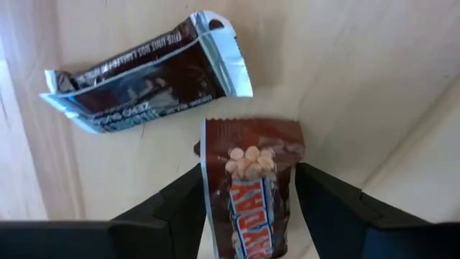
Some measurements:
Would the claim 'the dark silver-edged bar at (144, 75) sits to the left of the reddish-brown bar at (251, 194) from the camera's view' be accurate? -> yes
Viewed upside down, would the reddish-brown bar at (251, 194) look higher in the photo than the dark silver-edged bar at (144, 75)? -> yes
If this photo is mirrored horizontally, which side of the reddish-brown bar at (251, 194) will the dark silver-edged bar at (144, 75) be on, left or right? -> right
